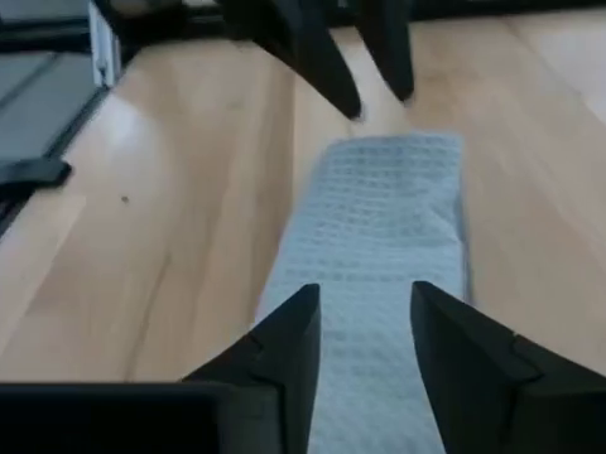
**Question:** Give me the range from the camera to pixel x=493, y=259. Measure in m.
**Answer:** 0.212 m

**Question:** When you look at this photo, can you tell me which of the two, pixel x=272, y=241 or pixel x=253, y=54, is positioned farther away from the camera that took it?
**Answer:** pixel x=253, y=54

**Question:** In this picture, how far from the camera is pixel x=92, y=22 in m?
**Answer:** 0.427 m

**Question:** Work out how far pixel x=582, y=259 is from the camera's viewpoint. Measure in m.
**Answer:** 0.205 m

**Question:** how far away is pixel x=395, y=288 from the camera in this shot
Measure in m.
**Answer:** 0.205 m

